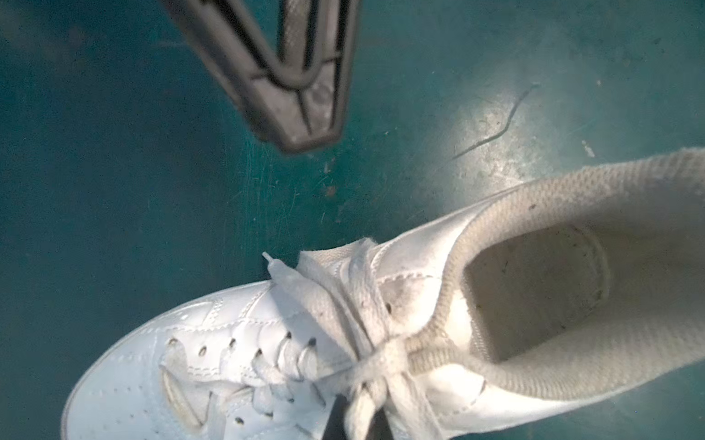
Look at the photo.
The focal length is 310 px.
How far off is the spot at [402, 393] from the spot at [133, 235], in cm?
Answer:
Best guess: 21.0 centimeters.
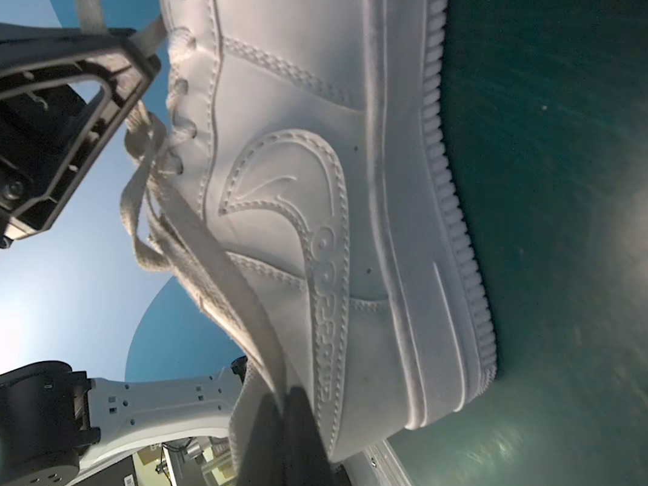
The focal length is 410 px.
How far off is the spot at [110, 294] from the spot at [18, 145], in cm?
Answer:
Best guess: 72.7 centimeters.
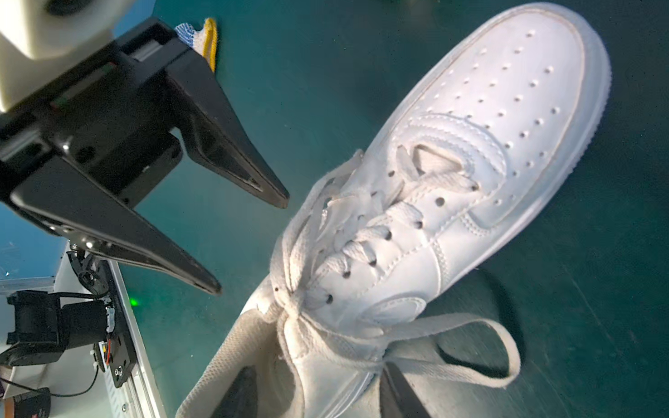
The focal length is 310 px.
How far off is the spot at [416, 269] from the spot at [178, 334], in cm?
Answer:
Best guess: 35.9 centimeters.
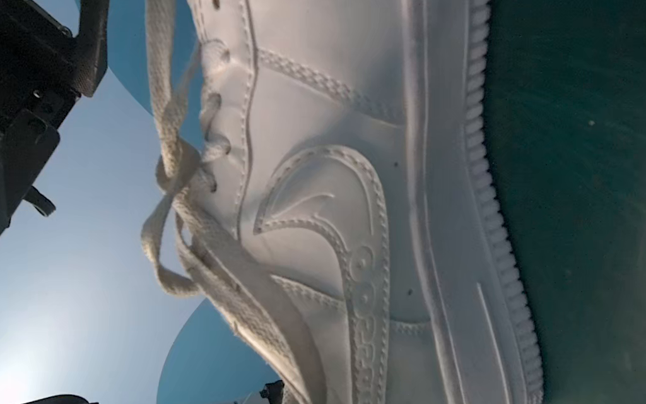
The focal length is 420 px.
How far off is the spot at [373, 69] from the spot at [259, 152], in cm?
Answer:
Best guess: 3.5 centimeters.
